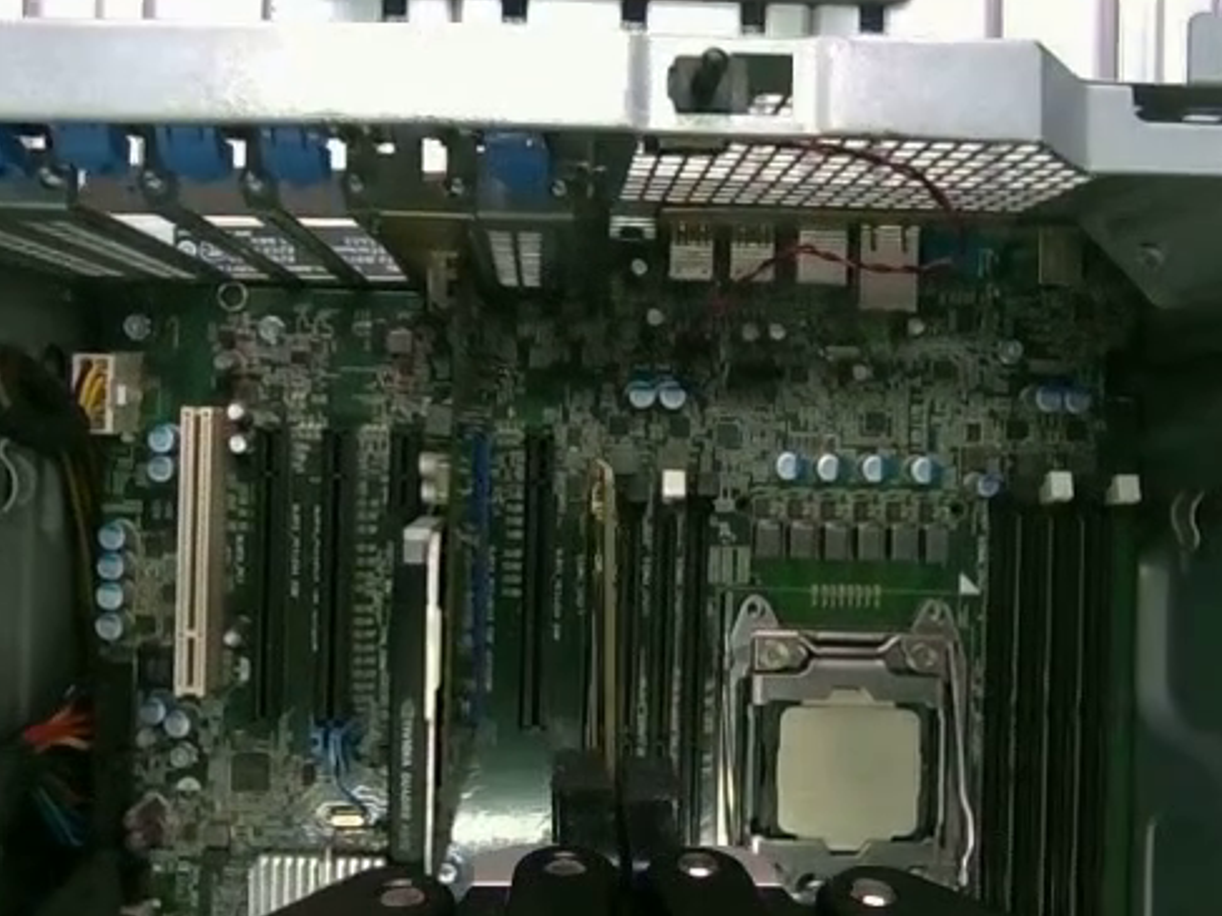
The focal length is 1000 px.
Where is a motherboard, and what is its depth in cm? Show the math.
Location: (743, 515)
Edge pixels: (98, 603), (1114, 572)
Apparent span = sqrt((1114 - 98)^2 + (603 - 572)^2) = 1016 px
True span ≈ 30.9 cm
Depth = focal length * true span / apparent span = 1000 * 30.9 / 1016 = 30.4 cm
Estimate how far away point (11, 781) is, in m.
0.245
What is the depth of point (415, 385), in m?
0.306
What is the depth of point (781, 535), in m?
0.306
